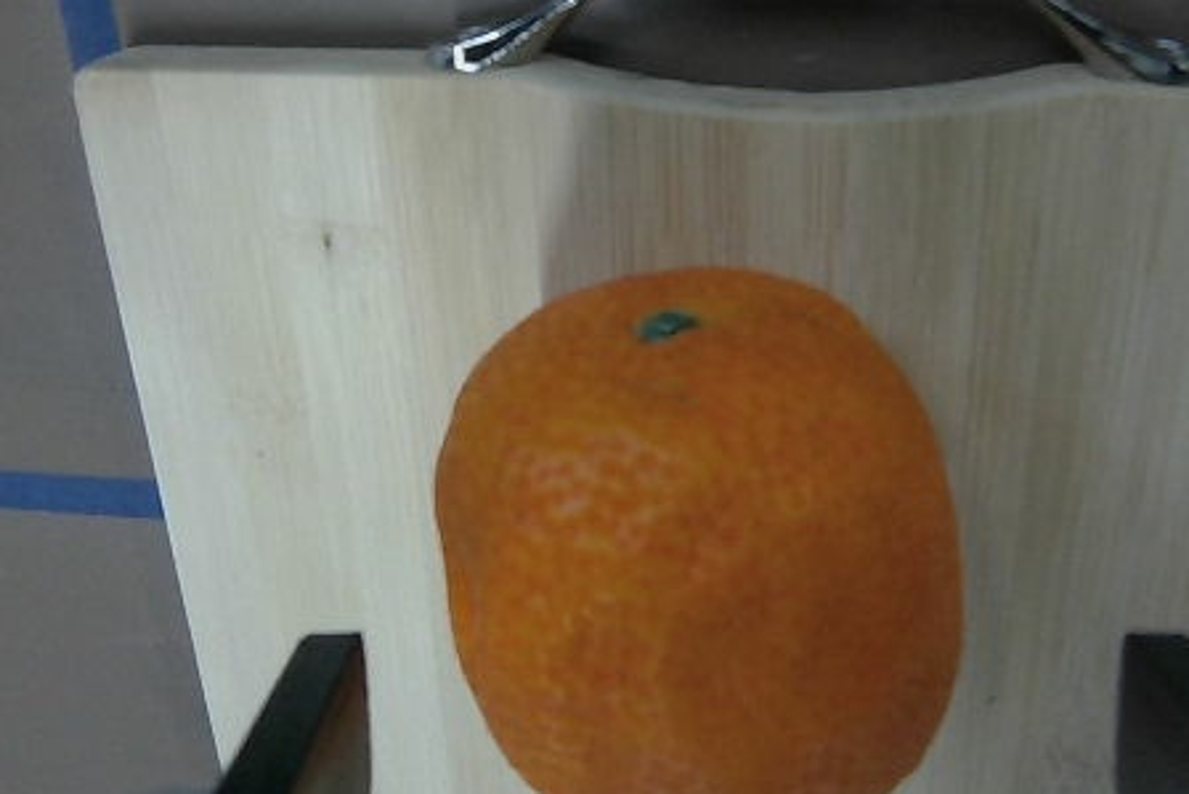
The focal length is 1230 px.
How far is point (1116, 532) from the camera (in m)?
0.208
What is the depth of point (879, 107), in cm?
19.1
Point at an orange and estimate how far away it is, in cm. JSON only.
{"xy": [701, 529], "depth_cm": 14.5}
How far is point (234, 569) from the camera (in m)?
0.250
